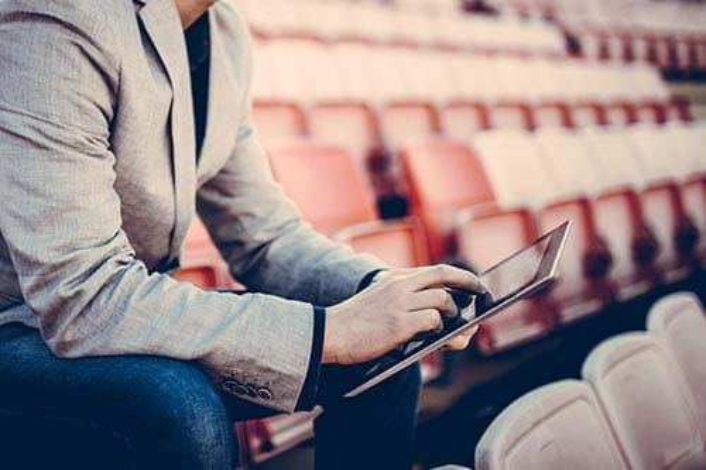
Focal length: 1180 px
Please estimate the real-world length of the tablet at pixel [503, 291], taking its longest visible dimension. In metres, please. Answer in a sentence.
The object referred to as the tablet at pixel [503, 291] is roughly 0.260 m long.

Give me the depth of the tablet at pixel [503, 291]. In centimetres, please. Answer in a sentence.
Looking through the camera, the tablet at pixel [503, 291] is about 108.2 cm away.

